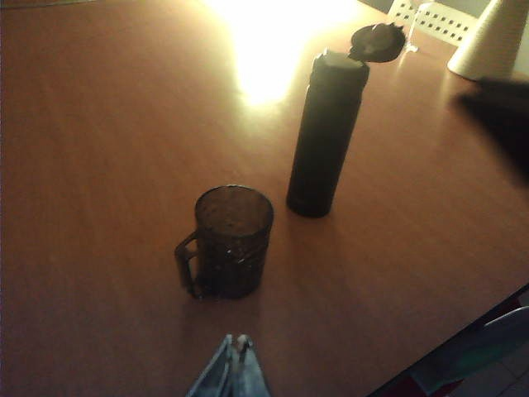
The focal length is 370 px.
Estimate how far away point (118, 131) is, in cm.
64.2
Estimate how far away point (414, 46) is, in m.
1.202
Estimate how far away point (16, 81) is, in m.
0.743
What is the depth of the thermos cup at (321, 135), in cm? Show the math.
Actual size ~ 24.8 cm
Edge pixels: (290, 206), (371, 25)
Size in pixels = sqrt((371 - 290)**2 + (206 - 25)**2) = 198 px
Distance = focal length * actual size / size in pixels = 370 * 24.8 / 198 = 46.3 cm
